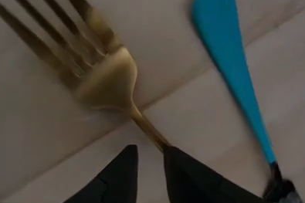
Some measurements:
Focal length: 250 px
The straight-line distance between the gripper tips and the gold fork at x=85, y=62 is 5.0 centimetres.
